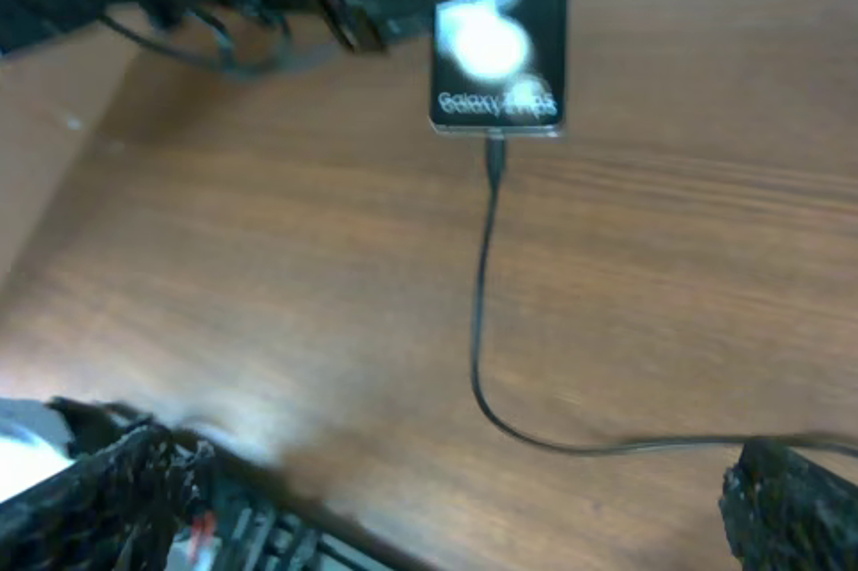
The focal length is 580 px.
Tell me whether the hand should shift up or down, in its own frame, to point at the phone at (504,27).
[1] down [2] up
[2] up
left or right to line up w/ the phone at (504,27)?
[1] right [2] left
[1] right
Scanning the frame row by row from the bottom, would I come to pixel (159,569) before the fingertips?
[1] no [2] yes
[2] yes
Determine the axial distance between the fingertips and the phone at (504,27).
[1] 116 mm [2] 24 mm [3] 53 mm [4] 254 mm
[4] 254 mm
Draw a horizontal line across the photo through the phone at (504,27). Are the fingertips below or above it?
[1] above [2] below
[2] below
